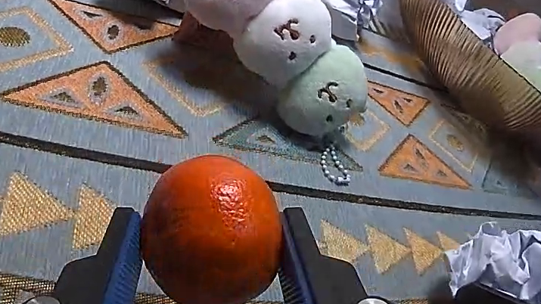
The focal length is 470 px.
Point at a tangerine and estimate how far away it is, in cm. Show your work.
Location: (212, 222)
Edge pixels: (141, 233), (281, 233)
Apparent size = 281 - 141 = 140 px
Real size ≈ 3.4 cm
Depth = focal length × real size / apparent size = 470 × 3.4 / 140 = 11.4 cm
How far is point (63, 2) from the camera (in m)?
0.254
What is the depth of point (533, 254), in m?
0.160
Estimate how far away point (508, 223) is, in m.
0.259
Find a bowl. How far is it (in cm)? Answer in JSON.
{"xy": [481, 82], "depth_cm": 28.6}
